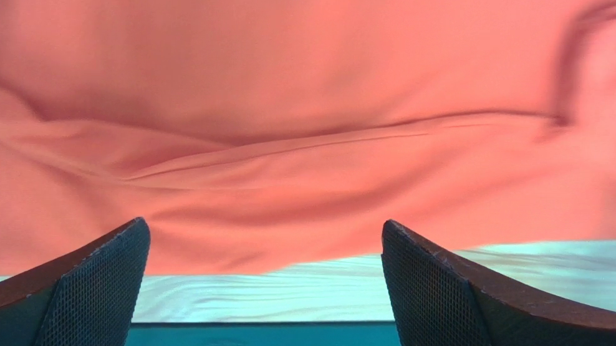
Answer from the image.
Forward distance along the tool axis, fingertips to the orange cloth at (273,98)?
96 mm
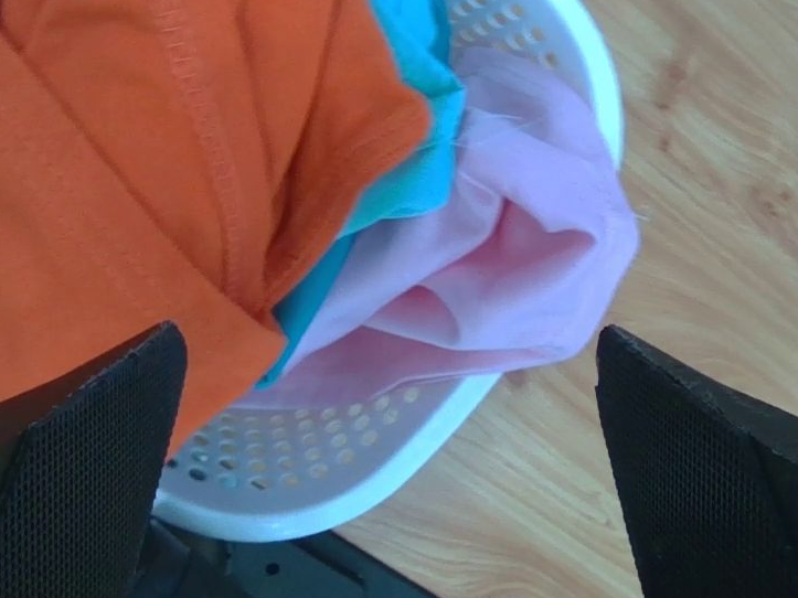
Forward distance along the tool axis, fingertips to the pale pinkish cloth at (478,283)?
76 mm
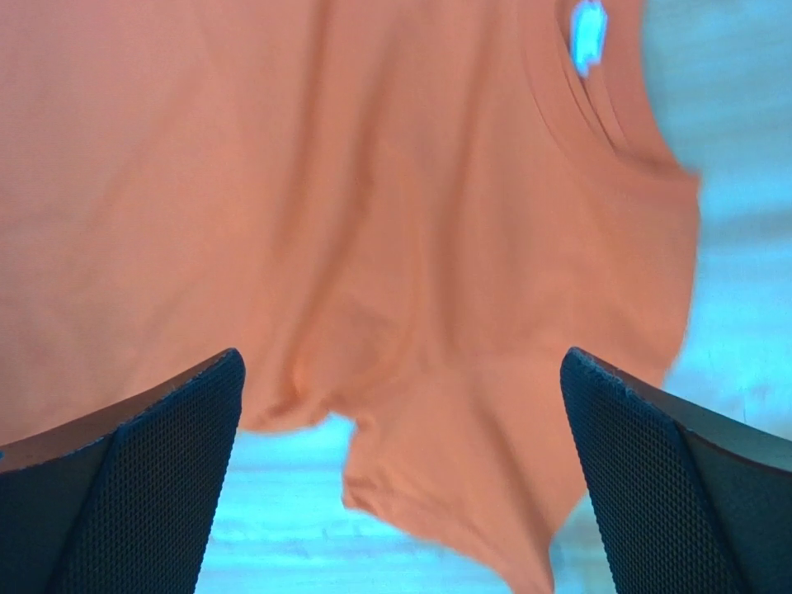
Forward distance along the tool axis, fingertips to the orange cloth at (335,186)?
190 mm
